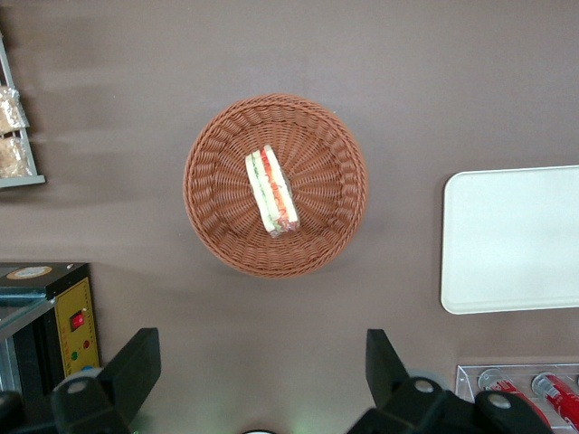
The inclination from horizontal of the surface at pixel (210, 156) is 55°.
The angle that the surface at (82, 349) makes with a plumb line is 2°.
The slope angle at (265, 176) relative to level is 43°.
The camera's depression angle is 79°.
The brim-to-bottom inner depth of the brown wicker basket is 4.4 cm.
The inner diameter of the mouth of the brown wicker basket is 27.5 cm.
